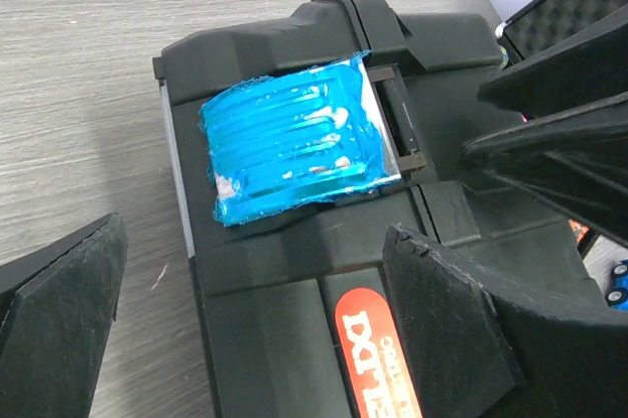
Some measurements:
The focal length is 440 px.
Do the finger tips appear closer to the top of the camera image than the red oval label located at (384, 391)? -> yes
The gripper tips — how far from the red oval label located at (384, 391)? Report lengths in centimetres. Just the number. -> 9.4
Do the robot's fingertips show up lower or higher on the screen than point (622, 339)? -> higher
